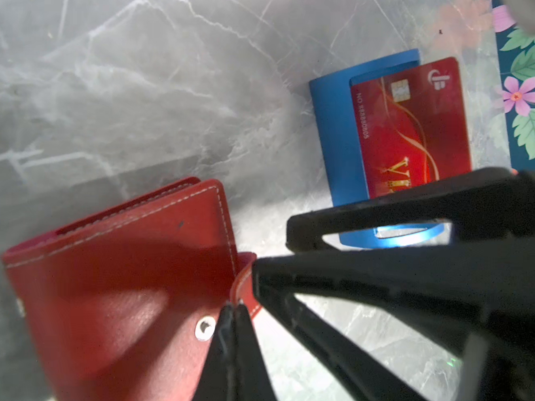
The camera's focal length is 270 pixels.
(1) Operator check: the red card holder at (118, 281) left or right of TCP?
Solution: left
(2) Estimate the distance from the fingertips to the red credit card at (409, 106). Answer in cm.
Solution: 13.9
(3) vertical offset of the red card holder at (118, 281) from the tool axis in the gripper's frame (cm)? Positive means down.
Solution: -1.6
